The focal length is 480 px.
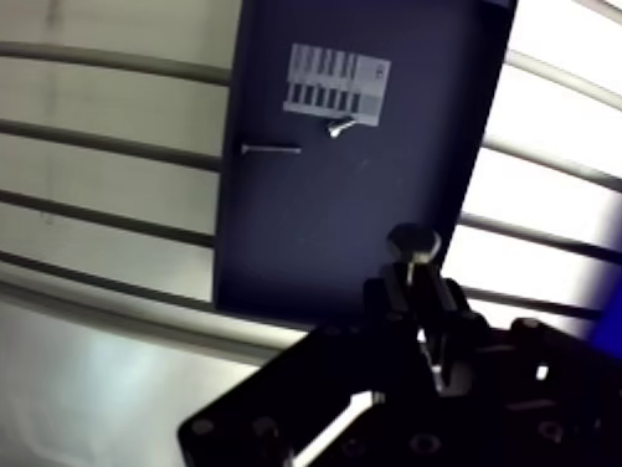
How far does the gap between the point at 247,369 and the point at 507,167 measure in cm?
21.5

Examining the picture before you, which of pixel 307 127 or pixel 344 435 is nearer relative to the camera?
pixel 344 435

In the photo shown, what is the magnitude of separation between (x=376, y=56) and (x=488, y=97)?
0.197 feet

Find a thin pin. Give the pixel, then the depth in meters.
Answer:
(271, 149), 0.247 meters

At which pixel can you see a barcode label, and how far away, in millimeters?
(337, 82), 235 millimeters

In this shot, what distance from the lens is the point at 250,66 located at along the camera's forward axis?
232mm

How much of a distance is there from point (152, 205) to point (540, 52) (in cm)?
24.2

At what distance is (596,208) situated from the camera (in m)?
0.270

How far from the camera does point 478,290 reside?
30.6cm

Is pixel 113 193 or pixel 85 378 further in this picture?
pixel 85 378

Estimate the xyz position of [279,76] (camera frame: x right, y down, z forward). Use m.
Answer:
(-0.016, -0.080, 0.234)

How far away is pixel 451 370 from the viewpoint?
5.33 inches

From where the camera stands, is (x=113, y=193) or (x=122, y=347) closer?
(x=113, y=193)

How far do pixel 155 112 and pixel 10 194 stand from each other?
0.128m

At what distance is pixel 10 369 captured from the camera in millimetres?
331

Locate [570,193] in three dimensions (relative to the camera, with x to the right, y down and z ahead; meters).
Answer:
(0.162, -0.026, 0.266)

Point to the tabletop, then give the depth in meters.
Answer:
(75,136), 0.260 meters

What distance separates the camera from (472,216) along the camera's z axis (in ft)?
0.924

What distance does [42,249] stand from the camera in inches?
11.48

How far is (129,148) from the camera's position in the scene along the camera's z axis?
0.866 ft
